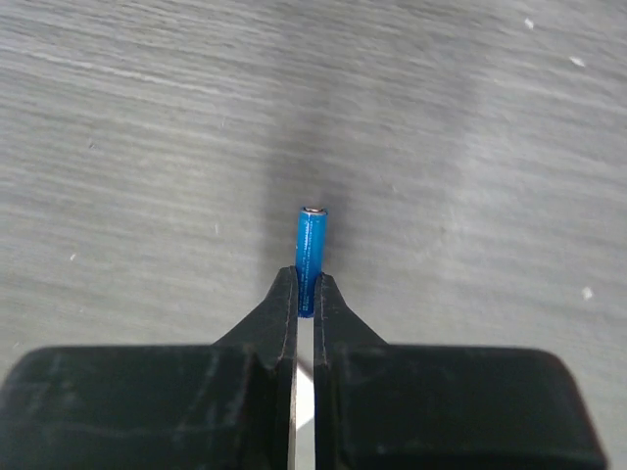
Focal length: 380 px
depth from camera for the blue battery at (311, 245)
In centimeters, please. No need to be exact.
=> ~14 cm
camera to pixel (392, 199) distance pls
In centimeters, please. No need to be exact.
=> ~15 cm
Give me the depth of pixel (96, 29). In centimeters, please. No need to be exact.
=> ~14 cm
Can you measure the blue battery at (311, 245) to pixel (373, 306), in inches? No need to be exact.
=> ~2 in
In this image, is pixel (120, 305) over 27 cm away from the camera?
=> No
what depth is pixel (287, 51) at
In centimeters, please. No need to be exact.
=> ~14 cm
